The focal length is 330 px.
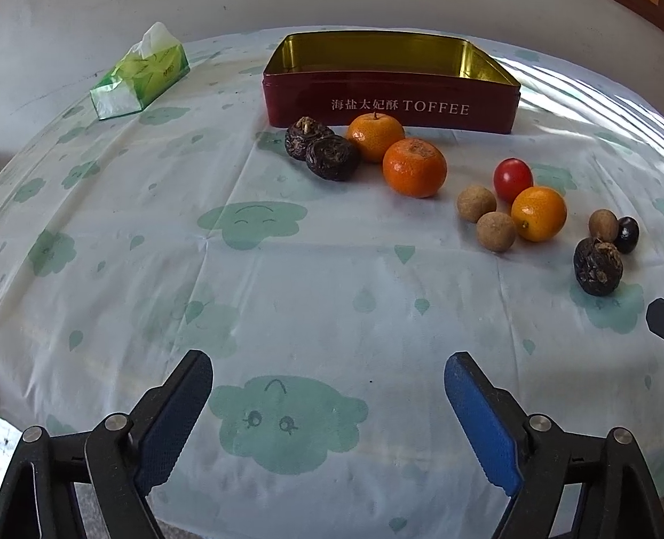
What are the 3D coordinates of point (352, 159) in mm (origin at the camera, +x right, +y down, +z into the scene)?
(14, -74, 213)

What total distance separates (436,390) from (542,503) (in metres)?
0.094

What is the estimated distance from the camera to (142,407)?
7.0 centimetres

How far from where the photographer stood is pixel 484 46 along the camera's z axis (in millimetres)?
470

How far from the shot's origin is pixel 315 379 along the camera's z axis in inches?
5.58

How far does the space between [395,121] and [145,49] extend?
37.1cm

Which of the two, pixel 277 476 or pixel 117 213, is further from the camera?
pixel 117 213

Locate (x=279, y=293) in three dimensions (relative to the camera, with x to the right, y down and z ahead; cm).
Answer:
(-2.7, 1.3, 17.0)

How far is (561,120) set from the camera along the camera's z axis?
294 mm

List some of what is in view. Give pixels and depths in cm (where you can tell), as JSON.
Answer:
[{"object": "green tissue pack", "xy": [140, 72], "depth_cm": 31.8}, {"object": "dark plum", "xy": [627, 235]}, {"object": "cloud-print cloth", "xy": [251, 223], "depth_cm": 20.2}, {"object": "red toffee tin", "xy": [393, 103], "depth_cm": 25.2}, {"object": "yellow-orange citrus", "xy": [538, 212], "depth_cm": 16.5}, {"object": "red tomato", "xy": [513, 179], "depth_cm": 19.0}]

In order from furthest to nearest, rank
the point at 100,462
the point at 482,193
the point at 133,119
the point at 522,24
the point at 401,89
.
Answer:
the point at 522,24, the point at 133,119, the point at 401,89, the point at 482,193, the point at 100,462

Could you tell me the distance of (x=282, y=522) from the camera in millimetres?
104

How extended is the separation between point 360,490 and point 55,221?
315mm

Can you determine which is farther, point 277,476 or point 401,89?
point 401,89

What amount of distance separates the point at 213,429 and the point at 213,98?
0.354 meters

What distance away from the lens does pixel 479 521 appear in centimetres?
9.7

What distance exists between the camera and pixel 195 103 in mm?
331

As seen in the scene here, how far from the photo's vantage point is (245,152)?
0.825 feet
